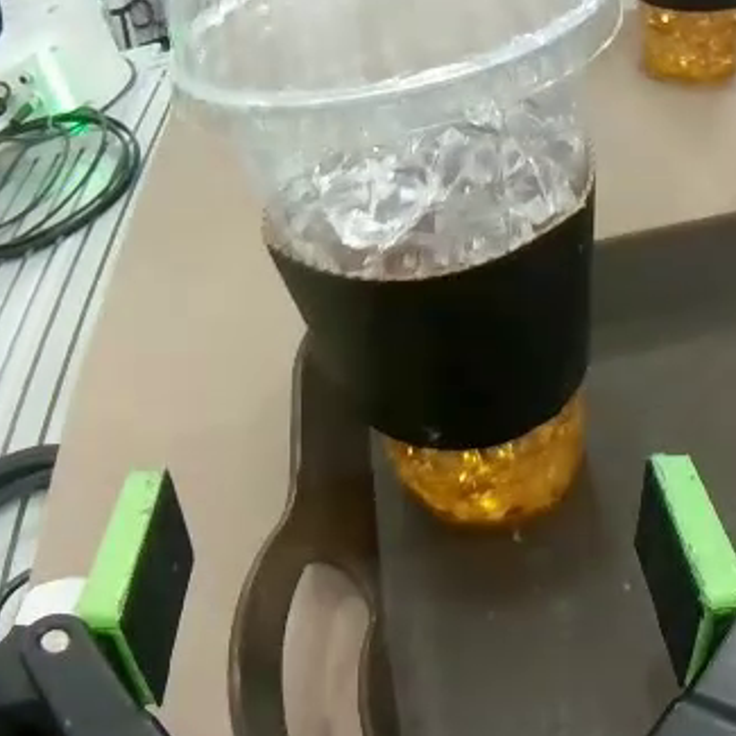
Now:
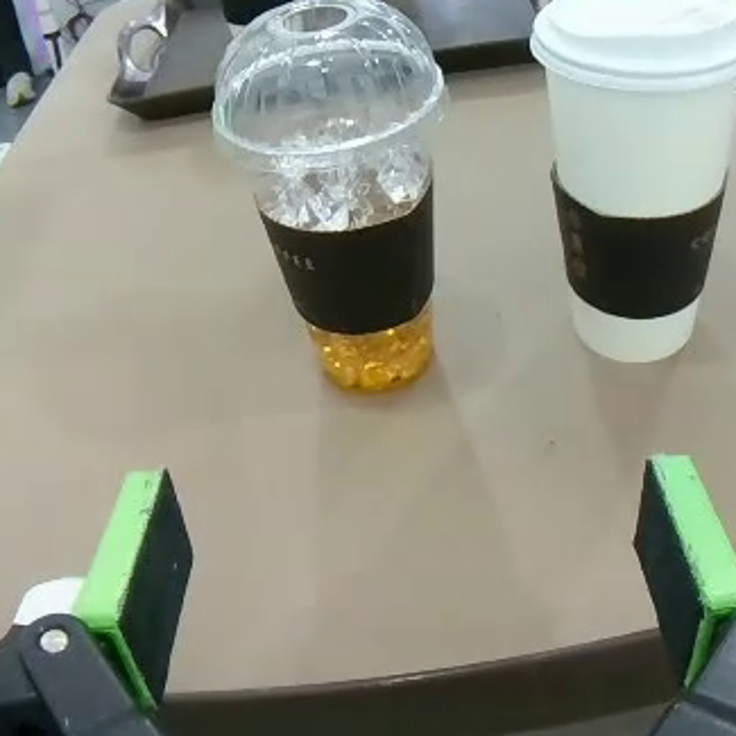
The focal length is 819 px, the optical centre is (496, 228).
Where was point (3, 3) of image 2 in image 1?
out of view
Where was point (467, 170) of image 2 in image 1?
out of view
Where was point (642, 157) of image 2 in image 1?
out of view
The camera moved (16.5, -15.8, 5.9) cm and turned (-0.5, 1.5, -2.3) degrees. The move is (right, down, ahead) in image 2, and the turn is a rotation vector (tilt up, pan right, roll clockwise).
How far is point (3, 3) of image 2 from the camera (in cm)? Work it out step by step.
Same point in image 1: out of view, so can't triangulate
Estimated depth ≈ 274.3 cm
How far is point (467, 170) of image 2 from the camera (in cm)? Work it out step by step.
Same point in image 1: out of view, so can't triangulate
Estimated depth ≈ 53.2 cm
